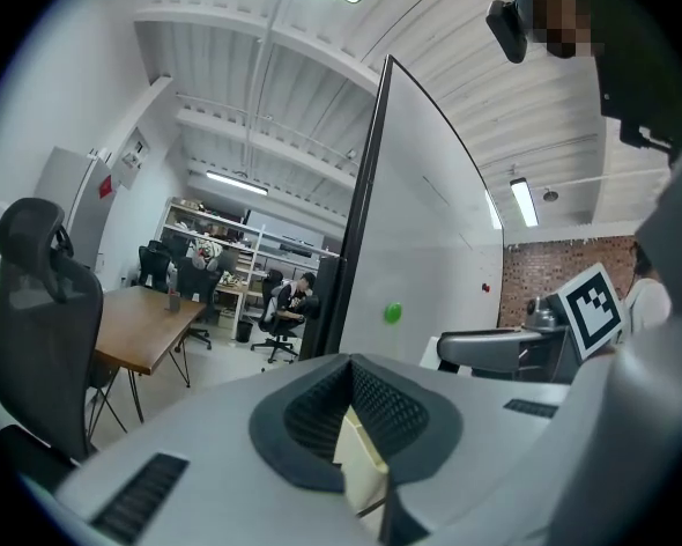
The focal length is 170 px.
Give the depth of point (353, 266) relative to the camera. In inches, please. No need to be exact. 8 inches
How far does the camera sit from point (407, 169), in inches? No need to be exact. 11 inches
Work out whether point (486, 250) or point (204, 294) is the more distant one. point (204, 294)
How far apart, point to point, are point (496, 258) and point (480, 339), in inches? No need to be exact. 39 inches
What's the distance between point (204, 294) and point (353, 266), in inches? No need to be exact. 89 inches
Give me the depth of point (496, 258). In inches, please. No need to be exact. 30 inches
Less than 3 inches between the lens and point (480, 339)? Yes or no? no
